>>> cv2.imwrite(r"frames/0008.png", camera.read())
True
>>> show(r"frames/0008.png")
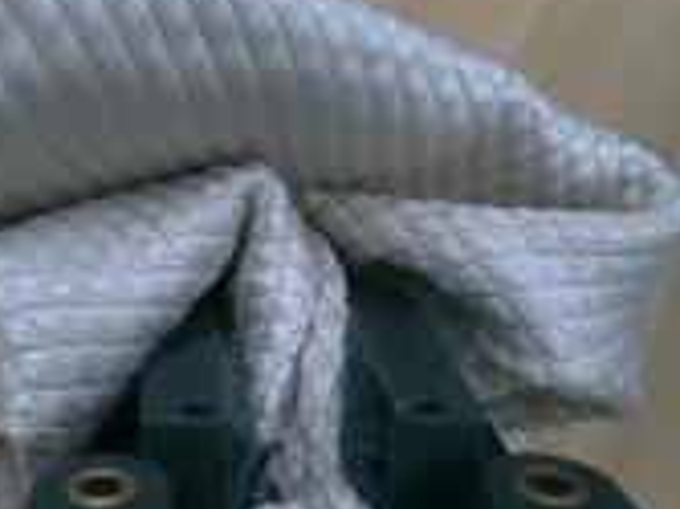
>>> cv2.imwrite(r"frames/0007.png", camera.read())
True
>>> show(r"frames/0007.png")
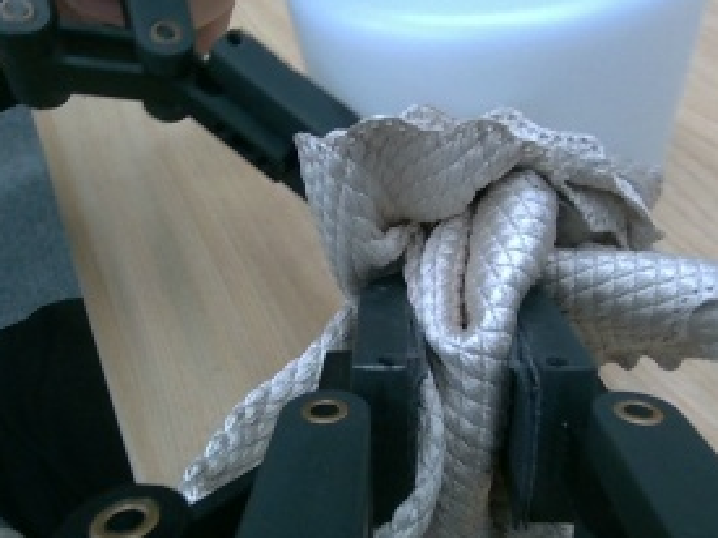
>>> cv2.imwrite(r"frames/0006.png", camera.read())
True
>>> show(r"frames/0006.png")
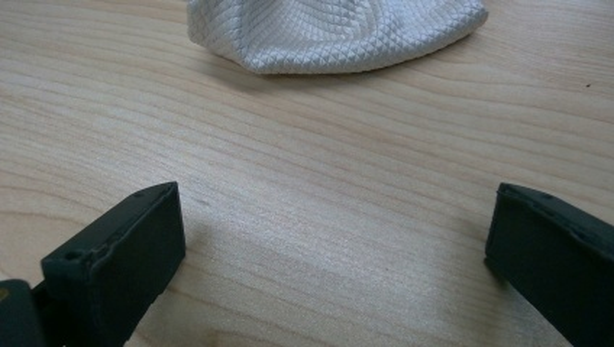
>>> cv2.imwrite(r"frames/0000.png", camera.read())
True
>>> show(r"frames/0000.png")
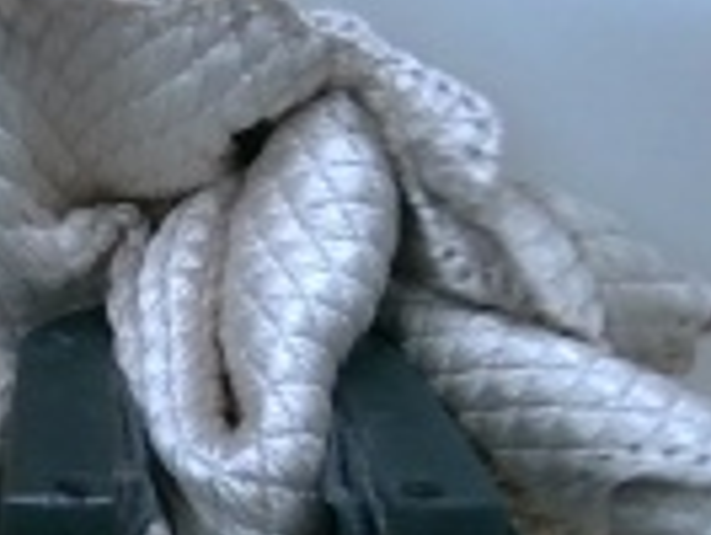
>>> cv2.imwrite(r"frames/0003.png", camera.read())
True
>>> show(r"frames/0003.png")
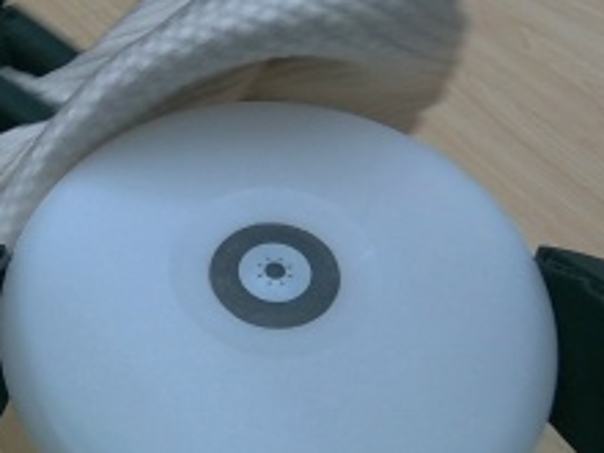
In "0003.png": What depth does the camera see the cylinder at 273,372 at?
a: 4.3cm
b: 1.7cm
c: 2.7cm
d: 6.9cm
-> d
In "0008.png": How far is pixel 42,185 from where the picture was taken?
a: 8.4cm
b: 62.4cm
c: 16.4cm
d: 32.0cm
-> a
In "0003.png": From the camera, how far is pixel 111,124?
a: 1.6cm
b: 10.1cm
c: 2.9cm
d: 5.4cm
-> b
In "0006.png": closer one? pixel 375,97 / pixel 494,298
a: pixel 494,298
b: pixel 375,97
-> a
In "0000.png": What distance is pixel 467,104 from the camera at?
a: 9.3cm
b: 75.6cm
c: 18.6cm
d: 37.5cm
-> a
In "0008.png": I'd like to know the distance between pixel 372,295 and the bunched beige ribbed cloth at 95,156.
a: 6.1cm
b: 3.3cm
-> b
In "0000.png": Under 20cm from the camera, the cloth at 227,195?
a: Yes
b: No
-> a
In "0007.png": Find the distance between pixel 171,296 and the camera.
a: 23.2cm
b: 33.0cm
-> a
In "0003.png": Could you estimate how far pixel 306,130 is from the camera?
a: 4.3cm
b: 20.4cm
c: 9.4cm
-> c
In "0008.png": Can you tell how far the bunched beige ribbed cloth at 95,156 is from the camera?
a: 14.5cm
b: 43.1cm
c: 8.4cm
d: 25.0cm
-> c
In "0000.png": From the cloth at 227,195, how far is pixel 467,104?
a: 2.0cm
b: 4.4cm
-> a
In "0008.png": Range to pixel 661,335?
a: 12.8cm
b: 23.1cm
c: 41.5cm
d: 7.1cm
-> b
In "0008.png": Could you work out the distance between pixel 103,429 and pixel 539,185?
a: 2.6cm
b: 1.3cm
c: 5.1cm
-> c
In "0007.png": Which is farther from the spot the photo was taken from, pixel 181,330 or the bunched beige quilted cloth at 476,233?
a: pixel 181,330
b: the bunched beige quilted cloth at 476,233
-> a
